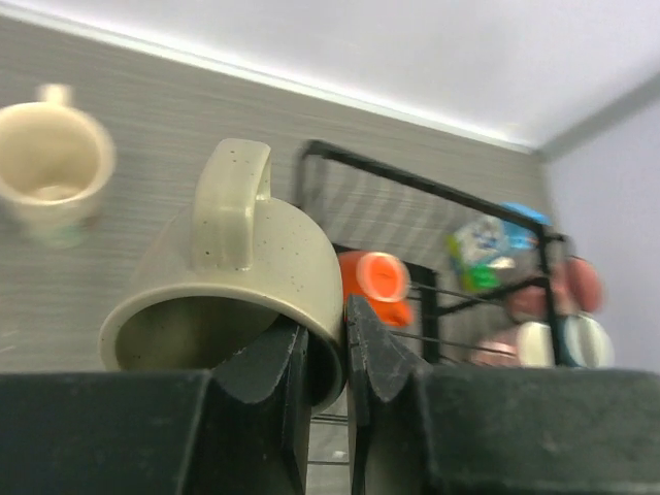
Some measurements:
Measuring horizontal pixel position from the image's left edge, is the grey-beige mug located at [228, 258] farther from that edge than the cream mug located at [41, 170]?
Yes.
Is the strip of image to the left of the cream mug located at [41, 170] wider than the strip to its right?
No.
Were the photo printed and hung upside down on a wall, which of the cream mug located at [41, 170] or the grey-beige mug located at [228, 258] would be seen nearer the floor?
The cream mug.
If you convert top-origin pixel y to y-up coordinates using y' = height - y, which has the smaller y', the grey-beige mug located at [228, 258] or the cream mug located at [41, 170]?
The grey-beige mug.
If a flash went off at the camera, which object would its light reach first, the cream mug located at [41, 170] or the grey-beige mug located at [228, 258]?
The grey-beige mug.
To get the grey-beige mug located at [228, 258] out of the picture by the shortest sideways route, do I slide it right or left?
Left.
